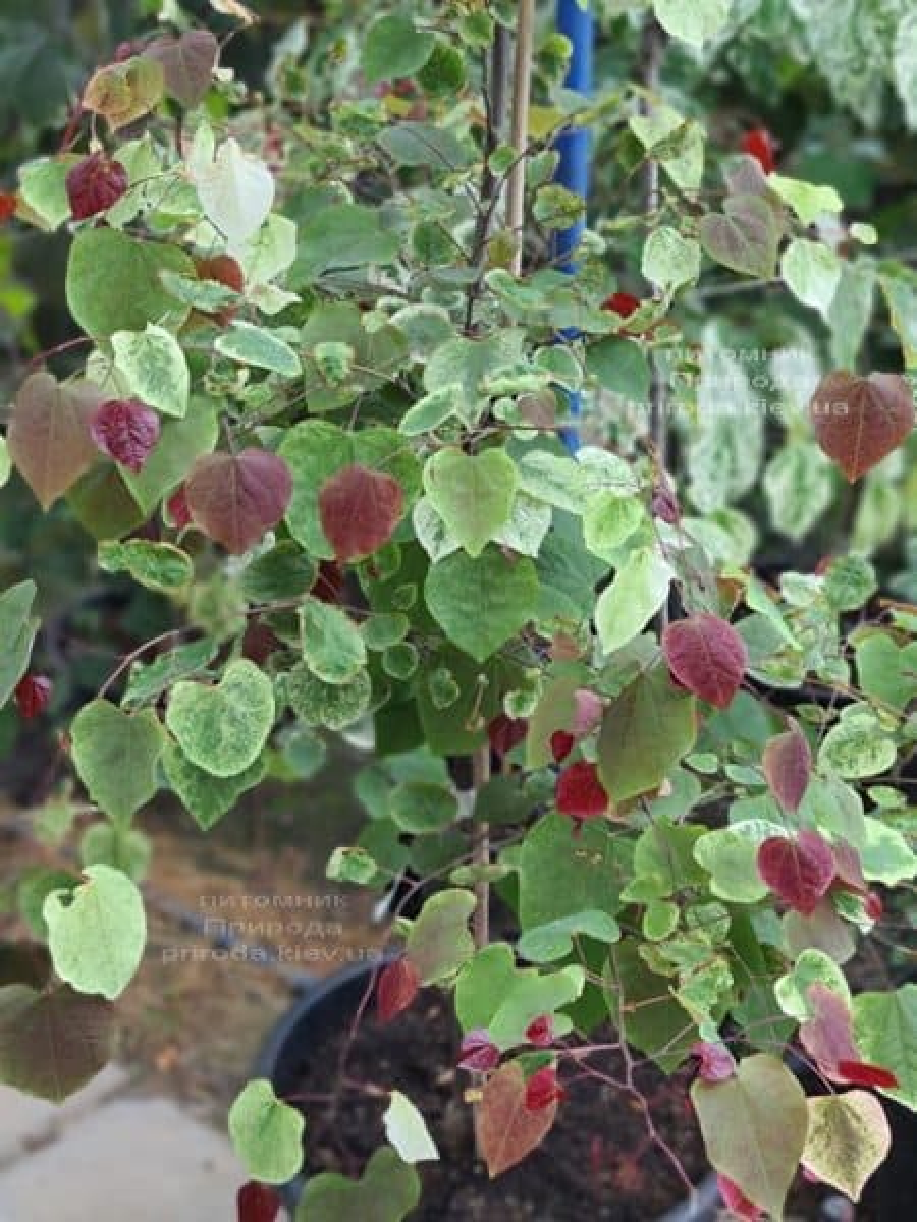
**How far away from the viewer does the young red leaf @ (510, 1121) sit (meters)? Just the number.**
1.427

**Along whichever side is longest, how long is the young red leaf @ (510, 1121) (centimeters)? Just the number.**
6.8

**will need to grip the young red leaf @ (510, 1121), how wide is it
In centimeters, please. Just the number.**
4.7

